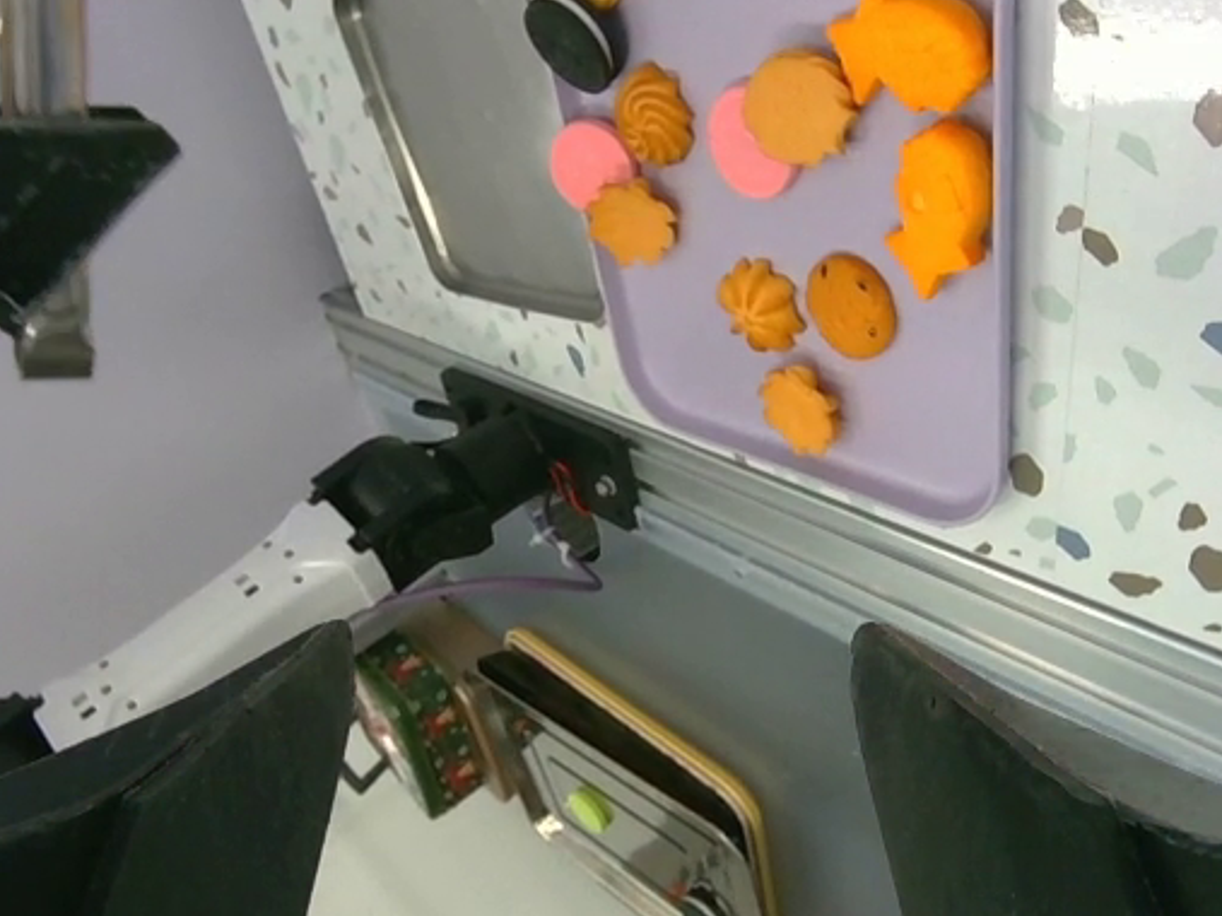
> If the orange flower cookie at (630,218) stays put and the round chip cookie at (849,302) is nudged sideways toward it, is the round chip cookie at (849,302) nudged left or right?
left
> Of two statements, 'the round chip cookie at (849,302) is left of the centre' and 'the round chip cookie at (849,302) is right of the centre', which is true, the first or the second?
the second
